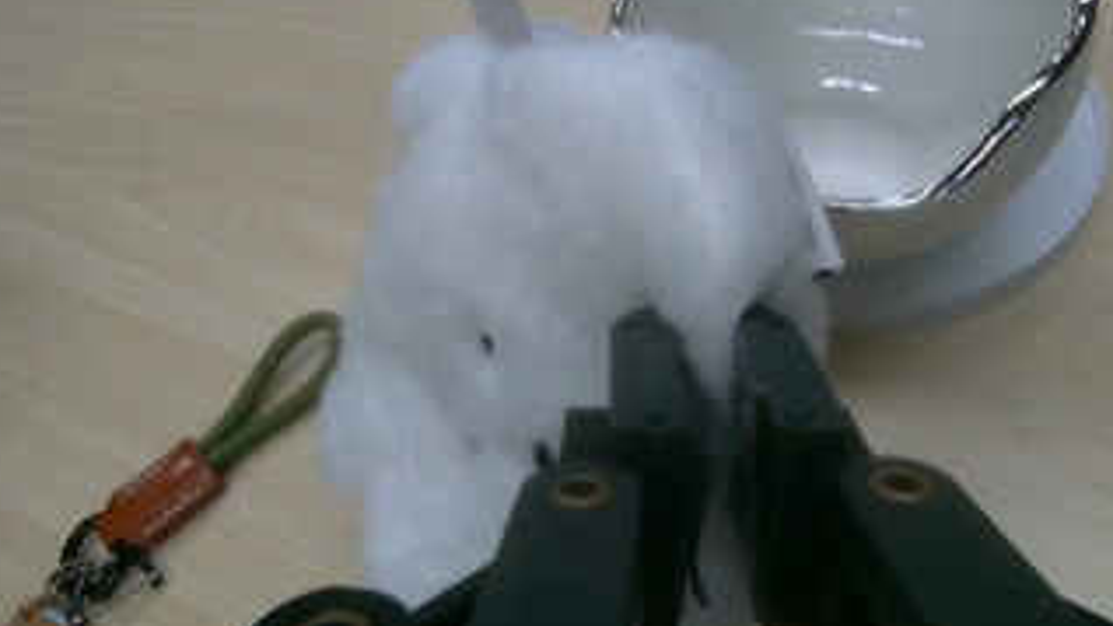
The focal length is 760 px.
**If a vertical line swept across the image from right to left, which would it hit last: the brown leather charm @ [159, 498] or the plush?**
the brown leather charm

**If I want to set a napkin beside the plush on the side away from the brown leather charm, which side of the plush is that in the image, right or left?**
right

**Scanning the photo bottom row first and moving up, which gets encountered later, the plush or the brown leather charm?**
the plush

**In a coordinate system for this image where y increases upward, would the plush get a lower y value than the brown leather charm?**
no

